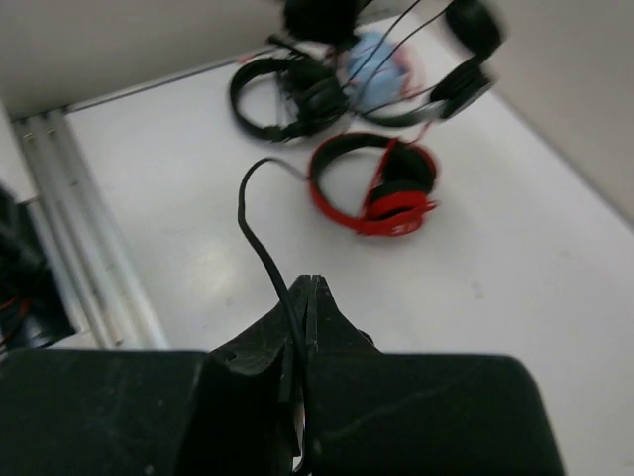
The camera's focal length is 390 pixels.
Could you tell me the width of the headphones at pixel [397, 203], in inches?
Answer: 7 in.
